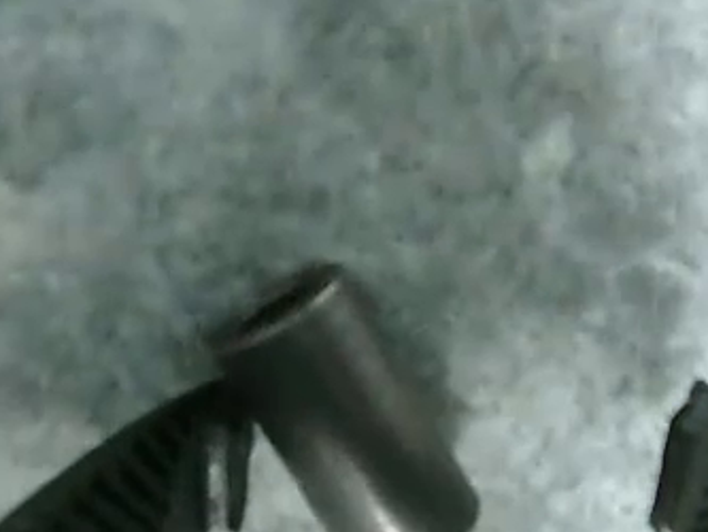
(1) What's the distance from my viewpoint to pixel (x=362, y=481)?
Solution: 105 millimetres
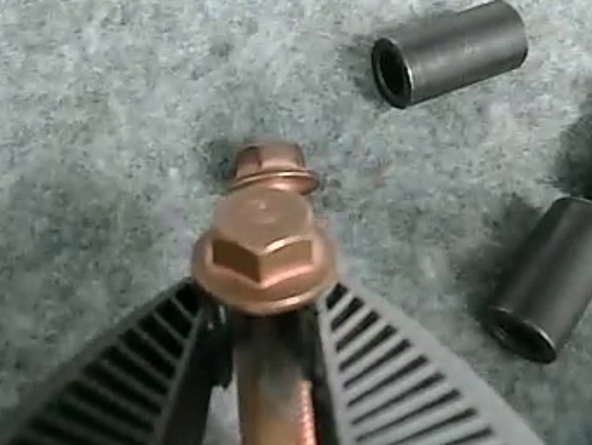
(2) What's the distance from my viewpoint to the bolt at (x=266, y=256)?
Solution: 104 millimetres
